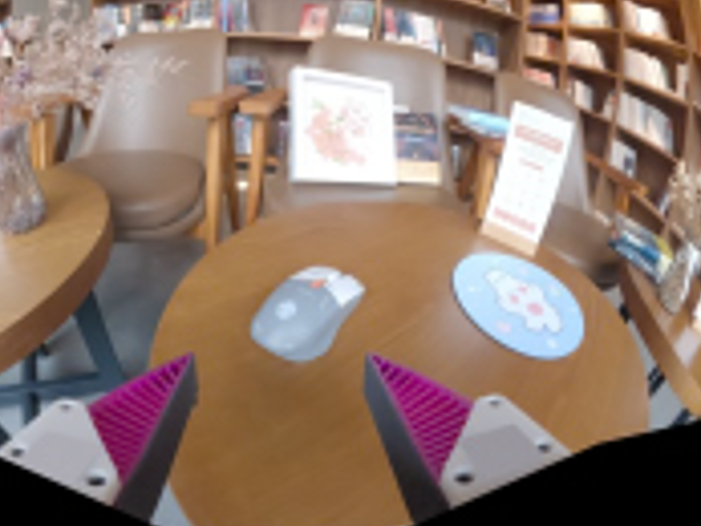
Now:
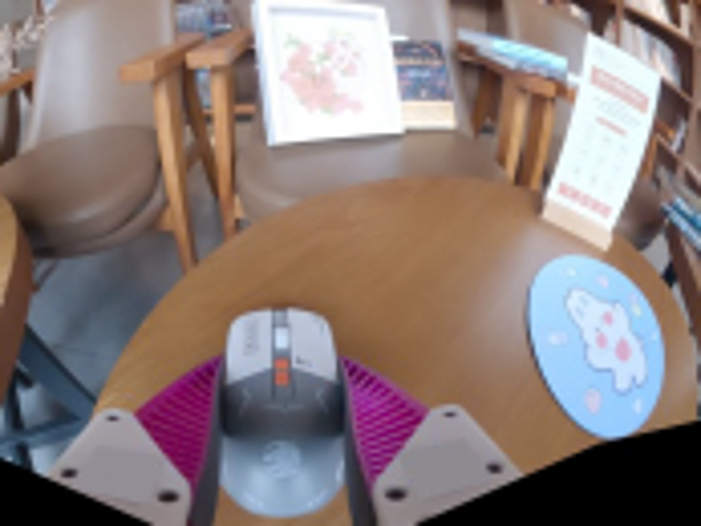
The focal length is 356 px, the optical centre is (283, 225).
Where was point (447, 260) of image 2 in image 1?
[403, 244]
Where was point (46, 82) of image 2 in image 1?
[106, 103]
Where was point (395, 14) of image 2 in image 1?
[401, 88]
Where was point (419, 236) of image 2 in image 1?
[386, 230]
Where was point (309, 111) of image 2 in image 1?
[324, 159]
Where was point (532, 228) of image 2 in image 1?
[471, 236]
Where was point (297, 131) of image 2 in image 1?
[313, 173]
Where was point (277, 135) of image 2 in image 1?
[297, 174]
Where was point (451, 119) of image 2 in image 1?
[436, 177]
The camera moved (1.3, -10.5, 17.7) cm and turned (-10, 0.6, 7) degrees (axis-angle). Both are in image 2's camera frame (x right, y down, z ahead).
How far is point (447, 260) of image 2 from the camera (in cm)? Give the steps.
Same point in image 1: (403, 244)
Lens distortion: too large to triangulate
Estimated depth ≈ 28.1 cm
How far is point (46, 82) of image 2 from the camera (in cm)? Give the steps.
Same point in image 1: (106, 103)
Lens distortion: too large to triangulate
Estimated depth ≈ 77.6 cm
